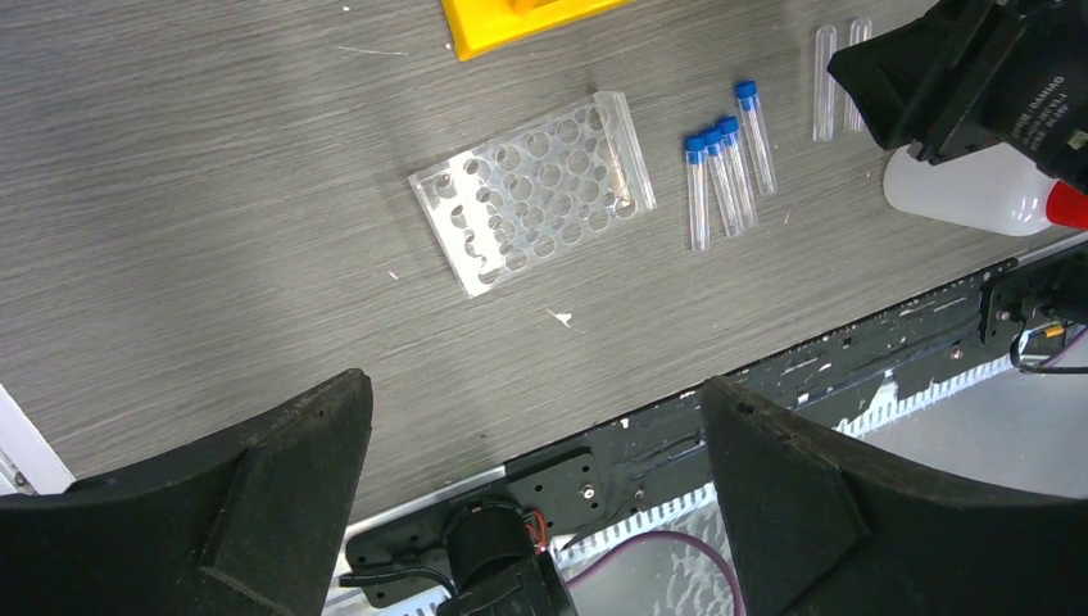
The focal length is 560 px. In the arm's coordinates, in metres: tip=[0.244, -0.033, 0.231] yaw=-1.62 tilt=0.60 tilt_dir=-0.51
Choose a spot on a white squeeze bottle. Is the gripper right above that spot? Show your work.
White squeeze bottle: pixel (984, 191)
Where the gripper would land: (437, 231)
Error right in the picture: about 0.356 m
Error up in the picture: about 0.020 m
Picture right, in the arm's axes = (cos(yaw), sin(yaw)) = (cos(-1.62), sin(-1.62)) = (-0.049, -0.999)
Picture up, in the arm's axes = (-sin(yaw), cos(yaw)) = (0.999, -0.049)
Move = error right * picture right + error up * picture up = 0.356 * (-0.049, -0.999) + 0.020 * (0.999, -0.049) = (0.003, -0.357) m
Goal = tip + move = (0.244, -0.033) + (0.003, -0.357) = (0.247, -0.390) m
Length of the move = sqrt(0.003^2 + (-0.357)^2) = 0.357 m
Lined up (within 0.02 m)? 0.357 >= 0.02, so no
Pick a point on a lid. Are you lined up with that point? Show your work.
Lid: pixel (1062, 214)
Where the gripper would land: (437, 231)
Error right in the picture: about 0.369 m
Error up in the picture: about 0.010 m
Picture right, in the arm's axes = (cos(yaw), sin(yaw)) = (cos(-1.62), sin(-1.62)) = (-0.049, -0.999)
Picture up, in the arm's axes = (-sin(yaw), cos(yaw)) = (0.999, -0.049)
Move = error right * picture right + error up * picture up = 0.369 * (-0.049, -0.999) + 0.010 * (0.999, -0.049) = (-0.008, -0.369) m
Goal = tip + move = (0.244, -0.033) + (-0.008, -0.369) = (0.236, -0.402) m
Length of the move = sqrt((-0.008)^2 + (-0.369)^2) = 0.369 m
Lined up (within 0.02 m)? 0.369 >= 0.02, so no
